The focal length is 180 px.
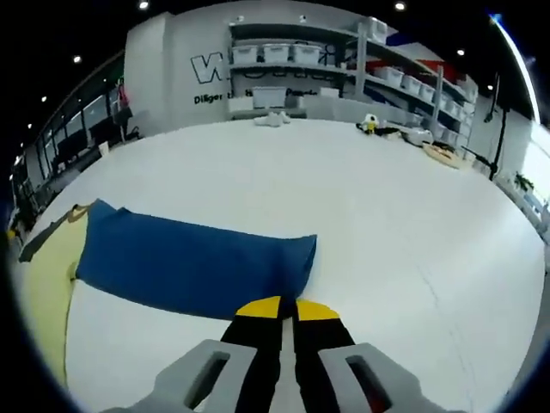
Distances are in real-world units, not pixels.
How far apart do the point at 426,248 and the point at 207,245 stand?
0.261m

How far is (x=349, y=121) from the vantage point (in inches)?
37.75

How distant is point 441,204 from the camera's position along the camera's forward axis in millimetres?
266

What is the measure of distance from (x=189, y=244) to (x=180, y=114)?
9.050 feet

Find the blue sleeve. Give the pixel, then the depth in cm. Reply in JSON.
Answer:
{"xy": [189, 258], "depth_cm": 15.7}

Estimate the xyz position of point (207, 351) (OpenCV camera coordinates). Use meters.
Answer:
(-0.031, 0.054, 0.053)

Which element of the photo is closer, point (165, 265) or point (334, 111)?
point (165, 265)

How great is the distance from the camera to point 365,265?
0.166m

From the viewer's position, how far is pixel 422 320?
11.0 cm

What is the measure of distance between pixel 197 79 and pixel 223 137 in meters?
2.241

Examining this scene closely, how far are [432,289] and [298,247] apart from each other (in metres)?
0.156

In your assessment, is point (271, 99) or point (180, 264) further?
point (271, 99)

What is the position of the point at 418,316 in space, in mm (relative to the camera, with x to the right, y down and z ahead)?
(123, 92, 115)

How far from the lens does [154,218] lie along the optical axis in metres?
0.201

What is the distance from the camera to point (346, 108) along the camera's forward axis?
928 millimetres

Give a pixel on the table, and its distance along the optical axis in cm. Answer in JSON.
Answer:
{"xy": [387, 215], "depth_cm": 23.2}

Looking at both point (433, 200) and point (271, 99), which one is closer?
point (433, 200)

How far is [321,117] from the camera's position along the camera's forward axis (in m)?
1.698

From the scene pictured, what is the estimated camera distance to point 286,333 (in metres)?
0.114
